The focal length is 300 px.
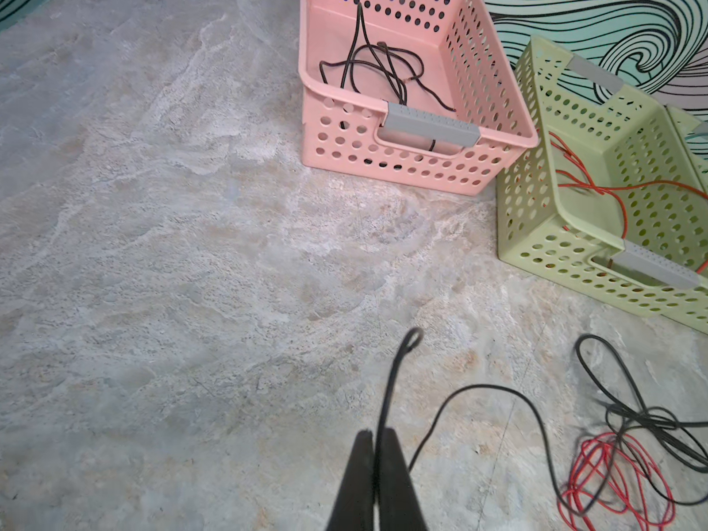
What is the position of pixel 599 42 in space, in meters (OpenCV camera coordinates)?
(0.370, -0.313, 0.430)

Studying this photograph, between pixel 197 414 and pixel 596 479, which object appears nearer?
pixel 197 414

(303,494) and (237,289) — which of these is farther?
(237,289)

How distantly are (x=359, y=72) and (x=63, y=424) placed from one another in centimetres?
39.5

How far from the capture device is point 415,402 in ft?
0.705

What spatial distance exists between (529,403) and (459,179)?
203 mm

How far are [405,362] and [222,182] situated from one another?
0.668 feet

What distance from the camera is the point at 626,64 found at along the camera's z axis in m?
0.441

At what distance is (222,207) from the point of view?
249 millimetres

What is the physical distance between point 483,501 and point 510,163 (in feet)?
0.863

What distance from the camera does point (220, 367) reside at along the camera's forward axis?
19.8 centimetres

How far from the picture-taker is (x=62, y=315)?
19.2 cm

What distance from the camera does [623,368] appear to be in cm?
27.4

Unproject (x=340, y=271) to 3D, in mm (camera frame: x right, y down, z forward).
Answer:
(-11, 6, 248)

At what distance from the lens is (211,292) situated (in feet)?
0.714

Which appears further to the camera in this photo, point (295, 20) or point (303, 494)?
point (295, 20)

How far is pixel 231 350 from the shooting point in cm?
20.4
